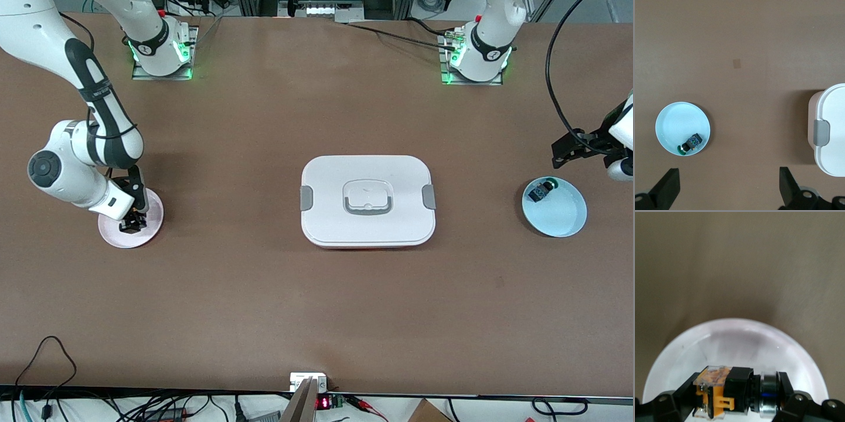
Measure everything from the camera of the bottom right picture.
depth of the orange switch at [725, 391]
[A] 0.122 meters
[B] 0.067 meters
[A] 0.122 meters
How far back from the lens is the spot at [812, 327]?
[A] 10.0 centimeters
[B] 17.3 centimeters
[B] 17.3 centimeters
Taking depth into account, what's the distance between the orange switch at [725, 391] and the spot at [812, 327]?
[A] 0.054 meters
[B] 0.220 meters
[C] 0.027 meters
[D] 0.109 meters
[D] 0.109 meters
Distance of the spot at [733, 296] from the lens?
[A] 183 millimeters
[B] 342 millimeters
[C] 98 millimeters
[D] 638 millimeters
[A] 183 millimeters
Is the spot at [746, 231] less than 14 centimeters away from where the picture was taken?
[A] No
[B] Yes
[A] No
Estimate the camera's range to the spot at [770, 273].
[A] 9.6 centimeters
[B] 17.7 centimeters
[B] 17.7 centimeters
